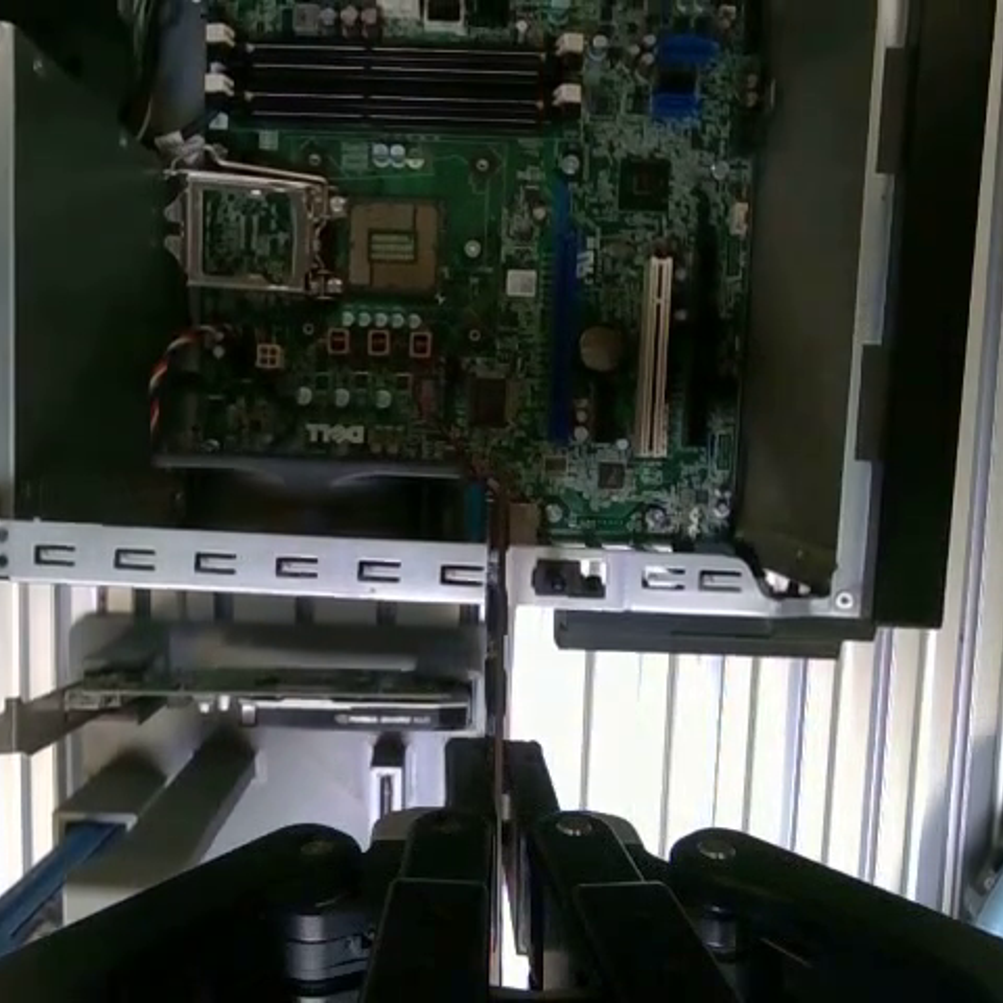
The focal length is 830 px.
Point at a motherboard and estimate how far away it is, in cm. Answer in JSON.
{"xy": [464, 245], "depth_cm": 36.3}
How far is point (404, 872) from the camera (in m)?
0.102
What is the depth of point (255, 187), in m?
0.352
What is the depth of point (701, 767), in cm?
39.7
